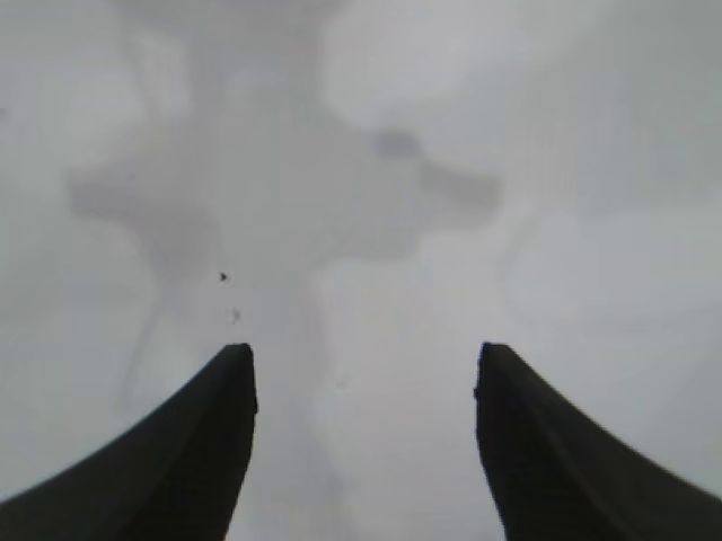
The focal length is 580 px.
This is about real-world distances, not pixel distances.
Query: Kindly provide the distance between the spot at pixel (612, 327) and the spot at pixel (220, 366).
Result: 21.0 cm.
Query: Depth of the spot at pixel (612, 327) from the viewer?
Result: 26.6 cm.
Query: I'd like the distance from the camera to the spot at pixel (220, 366).
Result: 10.7 cm.
Query: Could you estimate how far the spot at pixel (644, 419) is from the camera?
Result: 28.4 cm.
Query: At what distance from the camera does the spot at pixel (627, 38) appear?
Result: 22.2 cm.
Query: Need depth of the spot at pixel (95, 322) from the camera.
Result: 26.6 cm.
Query: Estimate the camera's range to the spot at pixel (149, 215).
Result: 24.8 cm.
